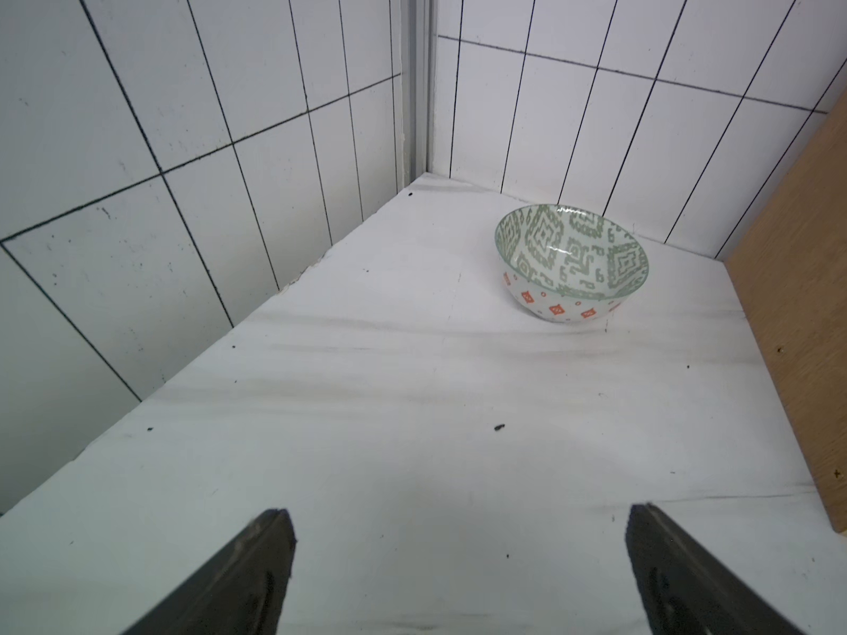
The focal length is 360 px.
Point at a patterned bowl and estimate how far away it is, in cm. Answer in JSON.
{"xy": [573, 269], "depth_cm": 31.5}
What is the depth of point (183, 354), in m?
0.28
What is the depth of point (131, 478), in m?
0.19
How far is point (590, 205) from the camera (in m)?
0.43
